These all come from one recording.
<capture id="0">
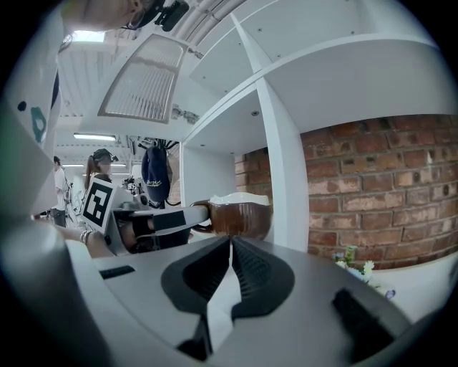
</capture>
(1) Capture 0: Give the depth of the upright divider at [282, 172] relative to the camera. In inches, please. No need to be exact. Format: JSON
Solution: {"value_in": 4}
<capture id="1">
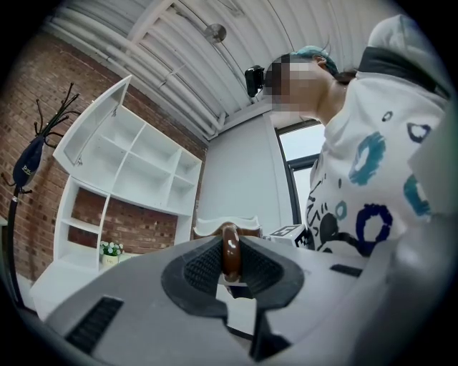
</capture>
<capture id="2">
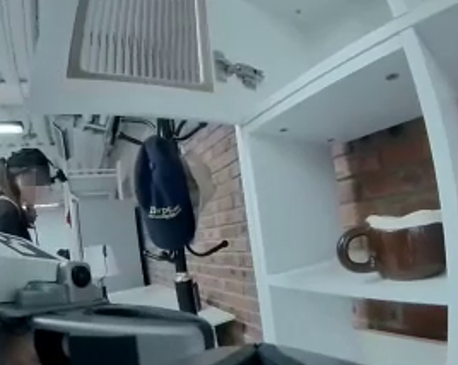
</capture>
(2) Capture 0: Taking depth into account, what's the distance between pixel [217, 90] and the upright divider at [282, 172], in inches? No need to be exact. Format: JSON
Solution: {"value_in": 21}
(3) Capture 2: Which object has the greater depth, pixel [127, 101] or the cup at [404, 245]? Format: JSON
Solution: {"value": "pixel [127, 101]"}
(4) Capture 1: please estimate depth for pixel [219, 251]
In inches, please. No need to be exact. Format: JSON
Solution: {"value_in": 4}
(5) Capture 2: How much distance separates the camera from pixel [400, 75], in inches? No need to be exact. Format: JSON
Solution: {"value_in": 10}
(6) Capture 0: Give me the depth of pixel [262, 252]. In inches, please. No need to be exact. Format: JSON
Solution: {"value_in": 3}
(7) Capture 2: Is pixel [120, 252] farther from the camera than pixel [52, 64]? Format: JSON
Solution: {"value": true}
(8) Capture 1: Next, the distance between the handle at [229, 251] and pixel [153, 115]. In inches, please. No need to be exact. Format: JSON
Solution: {"value_in": 66}
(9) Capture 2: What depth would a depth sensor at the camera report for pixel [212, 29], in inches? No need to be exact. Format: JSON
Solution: {"value_in": 17}
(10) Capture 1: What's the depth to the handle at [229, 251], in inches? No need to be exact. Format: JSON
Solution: {"value_in": 4}
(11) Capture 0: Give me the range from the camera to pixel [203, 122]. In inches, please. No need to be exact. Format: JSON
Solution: {"value_in": 9}
